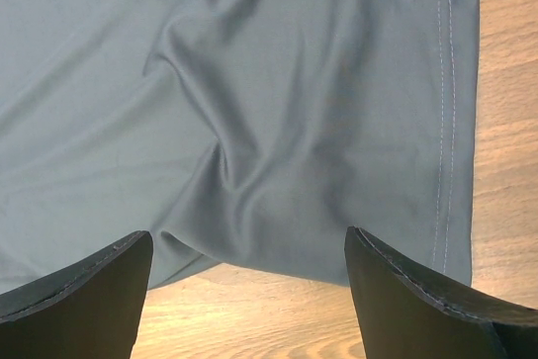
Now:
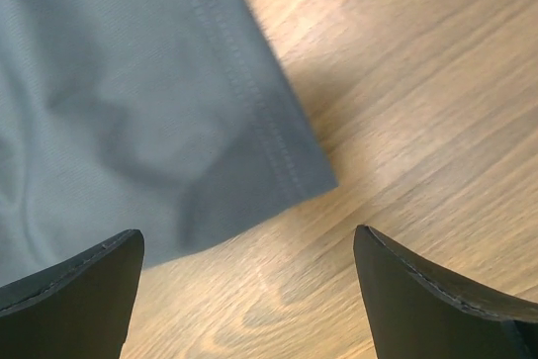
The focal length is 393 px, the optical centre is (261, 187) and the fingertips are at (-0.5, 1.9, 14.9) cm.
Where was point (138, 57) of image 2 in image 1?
[384, 146]
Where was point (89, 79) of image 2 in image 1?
[344, 142]
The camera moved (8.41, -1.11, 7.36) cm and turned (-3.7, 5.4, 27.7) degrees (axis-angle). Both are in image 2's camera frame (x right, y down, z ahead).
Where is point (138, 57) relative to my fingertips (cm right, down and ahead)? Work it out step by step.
Same point in image 1: (384, 146)
Lens distortion: small
With the camera's turn undone = (384, 146) rotated by (3.7, -5.4, -27.7) degrees = (309, 79)
Shift in x = 309 - 138 = 171 px
Pixels from centre = 309 - 261 = 48 px
Depth = (focal length * move right - pixels from centre * move ahead) / shift = (393 * 8.41 - 48 * 7.36) / 171 = (3305.13 - 353.28) / 171 = 2951.85 / 171 = 17.3 cm
Right of the camera = (x - centre x) * depth / focal length = (138 - 261) * 17.3 / 393 = -5.4 cm
Down from the camera = (y - centre y) * depth / focal length = (57 - 187) * 17.3 / 393 = -5.7 cm
Offset = (right, down, depth) - fingertips = (-5.4, -5.7, 17.3) - (-0.5, 1.9, 14.9) = (-4.9, -7.6, 2.4) cm
Between the fingers? no
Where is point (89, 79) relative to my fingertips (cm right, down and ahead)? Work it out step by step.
Same point in image 1: (344, 142)
Lens distortion: small
With the camera's turn undone = (344, 142) rotated by (3.7, -5.4, -27.7) degrees = (272, 93)
Shift in x = 272 - 89 = 183 px
Pixels from centre = 272 - 261 = 11 px
Depth = (focal length * move right - pixels from centre * move ahead) / shift = (393 * 8.41 - 11 * 7.36) / 183 = (3305.13 - 80.96) / 183 = 3224.17 / 183 = 17.6 cm
Right of the camera = (x - centre x) * depth / focal length = (89 - 261) * 17.6 / 393 = -7.7 cm
Down from the camera = (y - centre y) * depth / focal length = (79 - 187) * 17.6 / 393 = -4.8 cm
Offset = (right, down, depth) - fingertips = (-7.7, -4.8, 17.6) - (-0.5, 1.9, 14.9) = (-7.2, -6.7, 2.7) cm
Between the fingers? no
